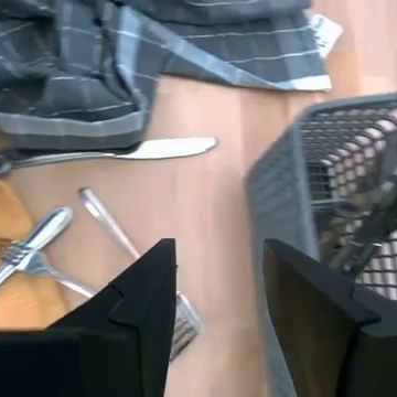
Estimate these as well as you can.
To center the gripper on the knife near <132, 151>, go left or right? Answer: Left.
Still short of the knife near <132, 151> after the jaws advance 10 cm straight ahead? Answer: Yes.
